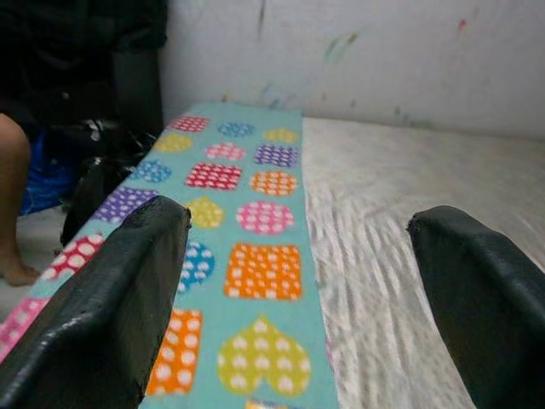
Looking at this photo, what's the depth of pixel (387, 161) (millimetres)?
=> 1043 millimetres
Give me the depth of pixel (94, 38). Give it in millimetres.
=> 911 millimetres
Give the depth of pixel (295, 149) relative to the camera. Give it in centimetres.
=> 104.7 centimetres
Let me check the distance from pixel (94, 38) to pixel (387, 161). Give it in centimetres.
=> 88.0 centimetres
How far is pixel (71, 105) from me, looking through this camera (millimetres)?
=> 1030 millimetres
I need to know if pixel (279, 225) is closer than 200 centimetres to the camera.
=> yes
